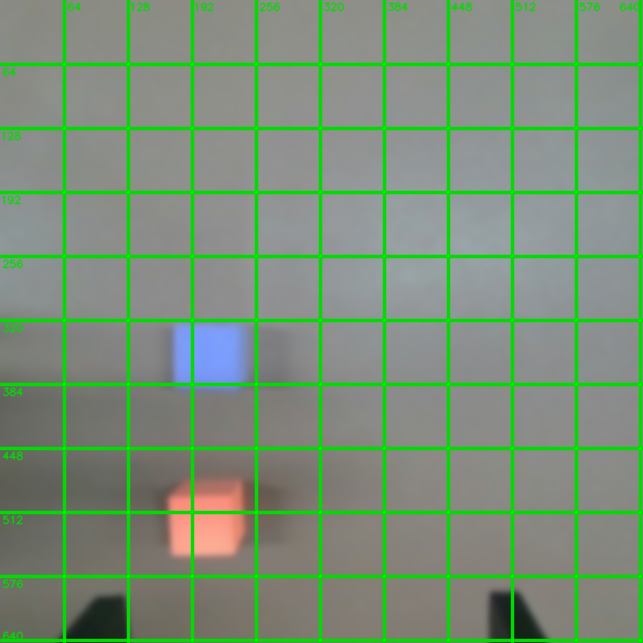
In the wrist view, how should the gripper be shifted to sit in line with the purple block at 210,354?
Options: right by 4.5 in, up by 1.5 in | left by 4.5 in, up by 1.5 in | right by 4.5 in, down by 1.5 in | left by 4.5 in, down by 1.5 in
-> left by 4.5 in, up by 1.5 in
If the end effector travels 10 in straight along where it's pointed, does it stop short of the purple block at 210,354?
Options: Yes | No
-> Yes
